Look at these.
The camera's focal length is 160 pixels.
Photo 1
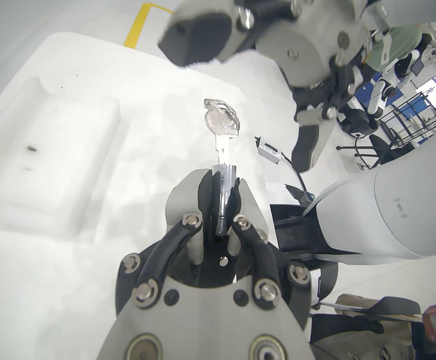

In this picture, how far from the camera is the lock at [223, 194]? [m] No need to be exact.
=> Roughly 0.11 metres from the viewpoint.
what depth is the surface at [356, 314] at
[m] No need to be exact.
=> I'd say 0.57 metres.
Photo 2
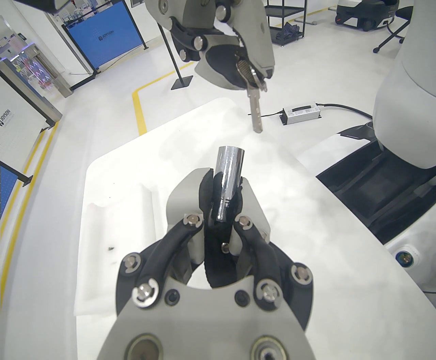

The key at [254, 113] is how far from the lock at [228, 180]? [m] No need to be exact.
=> roughly 0.06 metres
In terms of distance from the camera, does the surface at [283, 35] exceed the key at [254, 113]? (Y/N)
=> Y.
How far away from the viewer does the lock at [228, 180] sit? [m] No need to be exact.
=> 0.11 metres from the camera.
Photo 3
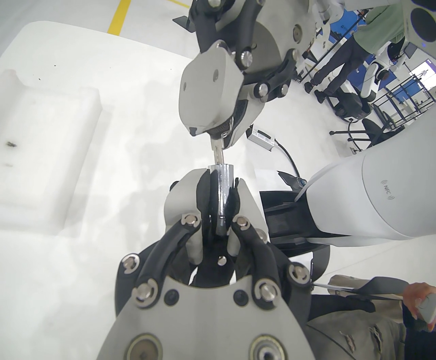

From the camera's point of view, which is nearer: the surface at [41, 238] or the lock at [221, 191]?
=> The lock at [221, 191], I think.
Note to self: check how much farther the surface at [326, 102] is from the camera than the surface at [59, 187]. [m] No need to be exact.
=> My estimate is 2.25 metres.
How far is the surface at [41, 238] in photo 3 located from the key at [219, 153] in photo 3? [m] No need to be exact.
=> I'd say 0.29 metres.
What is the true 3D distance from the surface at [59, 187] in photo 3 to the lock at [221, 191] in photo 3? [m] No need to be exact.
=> Around 0.25 metres, point to point.
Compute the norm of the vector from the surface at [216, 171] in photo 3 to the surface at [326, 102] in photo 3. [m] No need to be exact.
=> I get 3.24 metres.
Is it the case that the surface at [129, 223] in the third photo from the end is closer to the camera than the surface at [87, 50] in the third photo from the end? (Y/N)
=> Y.
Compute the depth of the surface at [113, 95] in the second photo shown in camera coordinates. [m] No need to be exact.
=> 2.74 metres or so.
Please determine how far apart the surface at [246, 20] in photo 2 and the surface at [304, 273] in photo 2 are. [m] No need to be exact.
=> 0.15 metres
